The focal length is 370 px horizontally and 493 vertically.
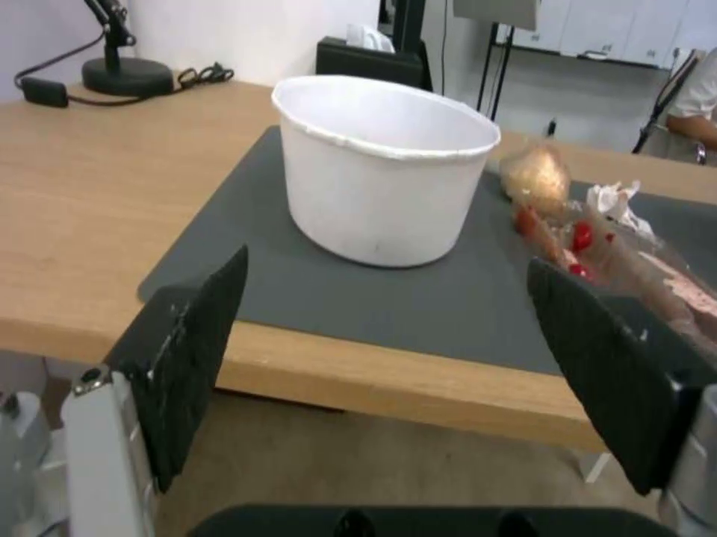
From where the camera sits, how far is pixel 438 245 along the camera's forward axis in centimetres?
34.7

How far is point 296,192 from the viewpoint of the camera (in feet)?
1.117

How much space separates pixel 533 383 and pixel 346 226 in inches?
6.89

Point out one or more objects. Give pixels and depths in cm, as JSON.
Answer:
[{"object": "bowl", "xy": [381, 168], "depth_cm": 28.3}]

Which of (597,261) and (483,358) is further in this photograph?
(597,261)

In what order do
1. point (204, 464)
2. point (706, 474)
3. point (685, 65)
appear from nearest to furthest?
1. point (706, 474)
2. point (204, 464)
3. point (685, 65)

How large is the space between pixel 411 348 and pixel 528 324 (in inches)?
4.41

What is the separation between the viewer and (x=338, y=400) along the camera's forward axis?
266 mm

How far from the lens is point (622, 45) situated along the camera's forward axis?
8.267 ft

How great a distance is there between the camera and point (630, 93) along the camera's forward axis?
2724 mm

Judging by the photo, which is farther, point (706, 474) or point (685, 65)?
point (685, 65)

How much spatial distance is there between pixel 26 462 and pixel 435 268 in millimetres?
316

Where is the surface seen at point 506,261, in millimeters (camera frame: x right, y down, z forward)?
(158, -8, 379)

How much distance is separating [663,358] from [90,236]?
396 millimetres

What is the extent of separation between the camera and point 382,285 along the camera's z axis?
0.325 m

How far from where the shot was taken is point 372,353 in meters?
0.271

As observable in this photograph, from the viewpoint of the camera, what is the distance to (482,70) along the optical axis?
9.032 feet

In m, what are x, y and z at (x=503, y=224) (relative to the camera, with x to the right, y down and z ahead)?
(0.179, -0.043, 0.437)
